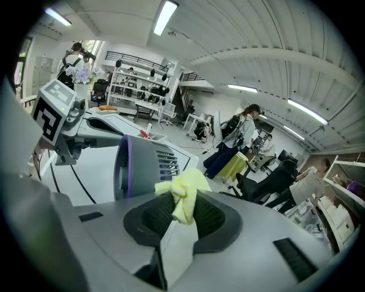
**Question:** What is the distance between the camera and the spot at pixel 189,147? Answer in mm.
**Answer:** 2560 millimetres.

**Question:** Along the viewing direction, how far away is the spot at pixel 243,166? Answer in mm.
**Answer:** 1403 millimetres.

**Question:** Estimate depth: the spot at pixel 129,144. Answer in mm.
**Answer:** 99 millimetres.

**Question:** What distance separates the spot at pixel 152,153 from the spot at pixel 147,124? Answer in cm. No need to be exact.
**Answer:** 314 centimetres.

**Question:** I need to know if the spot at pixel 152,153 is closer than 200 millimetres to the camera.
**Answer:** Yes.

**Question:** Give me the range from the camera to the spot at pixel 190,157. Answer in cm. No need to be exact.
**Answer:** 50 centimetres.

